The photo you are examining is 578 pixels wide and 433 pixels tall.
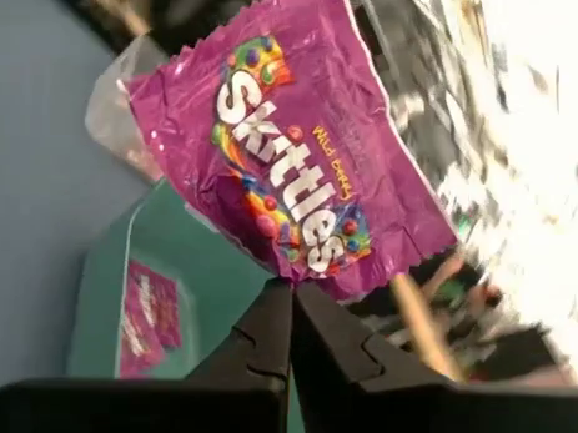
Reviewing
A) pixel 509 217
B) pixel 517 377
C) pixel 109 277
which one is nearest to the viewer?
pixel 109 277

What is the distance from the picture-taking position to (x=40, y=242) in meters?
0.32

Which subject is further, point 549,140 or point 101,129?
point 549,140

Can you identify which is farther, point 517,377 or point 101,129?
point 517,377

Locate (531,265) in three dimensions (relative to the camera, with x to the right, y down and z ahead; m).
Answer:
(2.184, 0.443, 3.857)

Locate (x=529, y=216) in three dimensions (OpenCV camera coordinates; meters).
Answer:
(2.199, 0.000, 3.910)

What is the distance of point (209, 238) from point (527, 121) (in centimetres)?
418.7

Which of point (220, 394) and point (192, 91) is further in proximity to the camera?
point (192, 91)

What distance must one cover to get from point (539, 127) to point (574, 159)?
39.6 centimetres

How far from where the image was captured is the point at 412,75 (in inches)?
175.99

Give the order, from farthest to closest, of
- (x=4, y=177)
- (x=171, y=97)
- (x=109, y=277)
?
(x=4, y=177)
(x=109, y=277)
(x=171, y=97)

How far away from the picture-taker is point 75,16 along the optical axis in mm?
518

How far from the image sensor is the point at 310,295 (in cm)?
9.2

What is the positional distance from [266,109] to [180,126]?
22 millimetres

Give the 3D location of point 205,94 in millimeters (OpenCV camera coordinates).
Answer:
(-21, -31, 101)

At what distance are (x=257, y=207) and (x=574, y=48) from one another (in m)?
4.22

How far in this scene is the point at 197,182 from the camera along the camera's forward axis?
0.10 metres

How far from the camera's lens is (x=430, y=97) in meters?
4.43

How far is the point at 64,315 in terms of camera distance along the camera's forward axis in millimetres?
305

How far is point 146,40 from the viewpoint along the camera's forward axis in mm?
497

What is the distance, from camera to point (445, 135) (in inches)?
173.49

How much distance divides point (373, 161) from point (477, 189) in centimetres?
456.5

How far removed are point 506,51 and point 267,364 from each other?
452.9 centimetres
